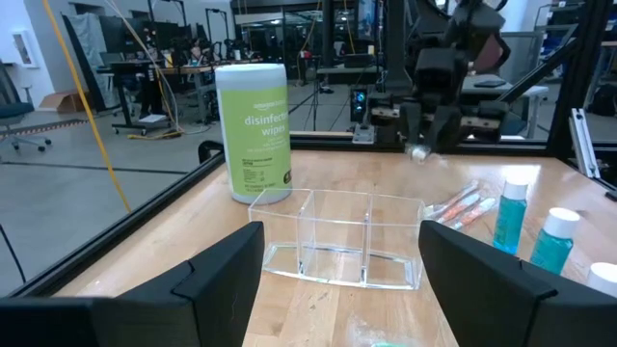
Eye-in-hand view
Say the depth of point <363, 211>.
49.0 cm
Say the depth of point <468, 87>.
108.0 cm
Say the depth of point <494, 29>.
39.5 cm
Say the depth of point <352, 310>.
31.1 cm
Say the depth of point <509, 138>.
71.6 cm
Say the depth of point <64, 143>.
368.2 cm
